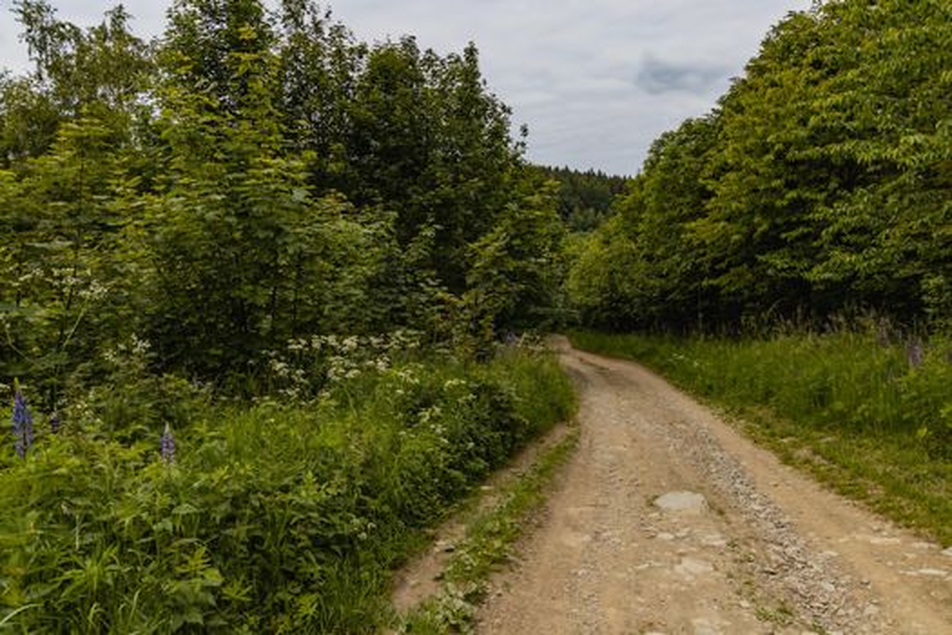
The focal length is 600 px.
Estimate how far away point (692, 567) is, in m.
5.13
